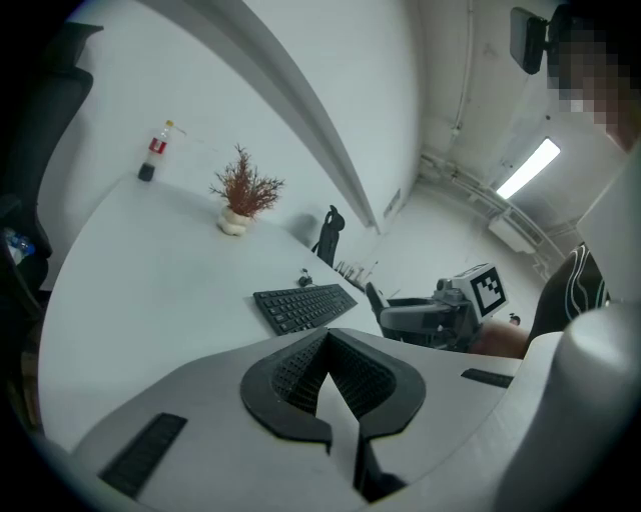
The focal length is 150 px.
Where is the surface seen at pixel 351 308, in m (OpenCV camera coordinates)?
(0.099, 0.202, 0.549)

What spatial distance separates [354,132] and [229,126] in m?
0.789

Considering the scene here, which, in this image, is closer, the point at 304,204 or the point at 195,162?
the point at 195,162

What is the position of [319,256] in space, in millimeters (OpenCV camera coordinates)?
(-35, 10, 1115)

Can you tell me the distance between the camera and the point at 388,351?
70mm

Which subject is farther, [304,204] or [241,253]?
[304,204]

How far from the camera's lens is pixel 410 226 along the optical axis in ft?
9.823

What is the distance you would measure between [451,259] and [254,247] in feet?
11.476

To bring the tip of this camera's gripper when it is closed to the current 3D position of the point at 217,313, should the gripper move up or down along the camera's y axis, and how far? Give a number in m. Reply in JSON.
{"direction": "down", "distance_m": 0.041}

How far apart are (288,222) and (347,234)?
120.2 centimetres

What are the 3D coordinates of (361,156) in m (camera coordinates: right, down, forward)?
(0.297, -0.812, 1.094)

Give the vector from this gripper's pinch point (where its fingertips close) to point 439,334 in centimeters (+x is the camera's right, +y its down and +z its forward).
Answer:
(14.8, 5.5, 5.4)

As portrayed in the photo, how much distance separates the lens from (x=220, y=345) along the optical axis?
16.4cm

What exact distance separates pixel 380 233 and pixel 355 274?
3.307 ft

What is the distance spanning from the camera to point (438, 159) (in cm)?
201.0

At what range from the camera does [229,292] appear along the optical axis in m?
0.263

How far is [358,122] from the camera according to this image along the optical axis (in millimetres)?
838

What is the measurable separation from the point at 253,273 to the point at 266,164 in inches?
27.95

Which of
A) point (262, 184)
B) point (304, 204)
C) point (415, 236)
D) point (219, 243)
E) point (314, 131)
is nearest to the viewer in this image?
point (219, 243)

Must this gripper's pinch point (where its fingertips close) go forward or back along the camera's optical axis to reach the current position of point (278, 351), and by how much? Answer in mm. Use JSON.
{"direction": "back", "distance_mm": 39}

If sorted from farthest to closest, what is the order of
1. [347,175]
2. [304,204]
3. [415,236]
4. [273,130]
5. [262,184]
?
[415,236]
[347,175]
[304,204]
[273,130]
[262,184]

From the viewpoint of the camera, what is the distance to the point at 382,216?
2432 millimetres

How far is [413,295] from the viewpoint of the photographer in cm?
281.6

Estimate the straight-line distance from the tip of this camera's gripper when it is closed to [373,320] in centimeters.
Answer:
54.5

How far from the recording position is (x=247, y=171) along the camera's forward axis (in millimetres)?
411

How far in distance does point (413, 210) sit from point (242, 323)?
3.640 metres

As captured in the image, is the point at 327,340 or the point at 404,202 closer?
the point at 327,340
